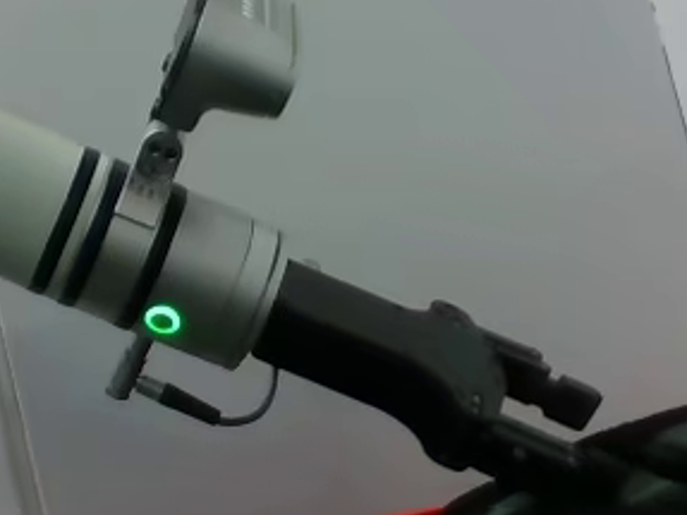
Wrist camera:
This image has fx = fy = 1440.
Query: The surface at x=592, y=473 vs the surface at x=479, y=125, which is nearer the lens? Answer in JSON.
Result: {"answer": "surface at x=592, y=473"}
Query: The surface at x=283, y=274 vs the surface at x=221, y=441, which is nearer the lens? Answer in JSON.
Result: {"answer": "surface at x=283, y=274"}
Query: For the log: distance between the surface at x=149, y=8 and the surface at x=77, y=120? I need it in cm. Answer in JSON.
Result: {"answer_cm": 7}
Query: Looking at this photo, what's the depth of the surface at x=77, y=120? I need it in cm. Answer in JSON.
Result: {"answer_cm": 75}
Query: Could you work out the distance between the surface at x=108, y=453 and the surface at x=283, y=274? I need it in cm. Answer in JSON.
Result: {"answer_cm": 25}
